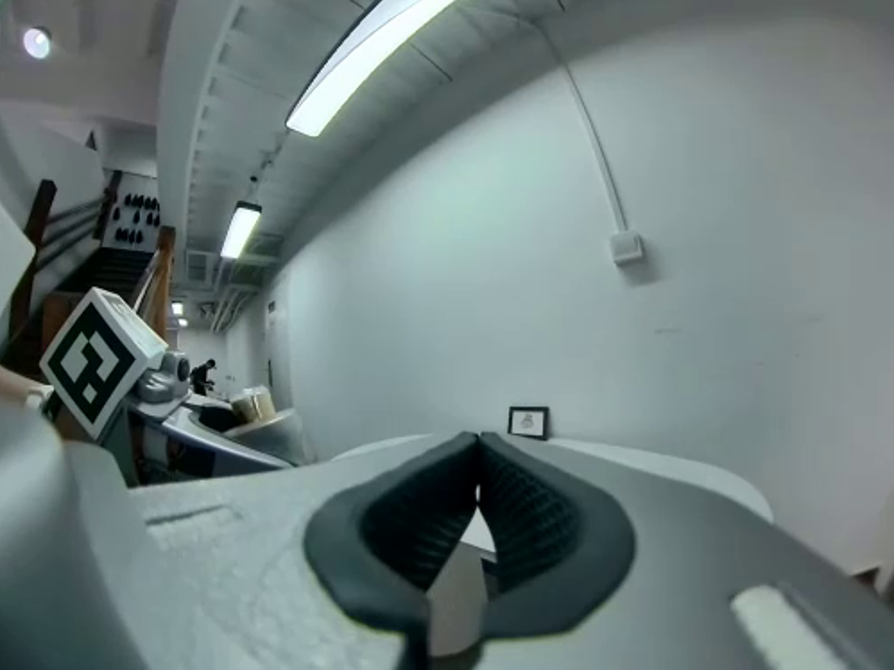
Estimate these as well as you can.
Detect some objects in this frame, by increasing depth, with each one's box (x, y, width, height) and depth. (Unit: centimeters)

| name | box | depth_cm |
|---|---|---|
| white electrical box | [609, 231, 36, 36] | 73.6 |
| small black picture frame | [507, 407, 43, 34] | 90.7 |
| rectangular ceiling light | [220, 202, 42, 58] | 169.0 |

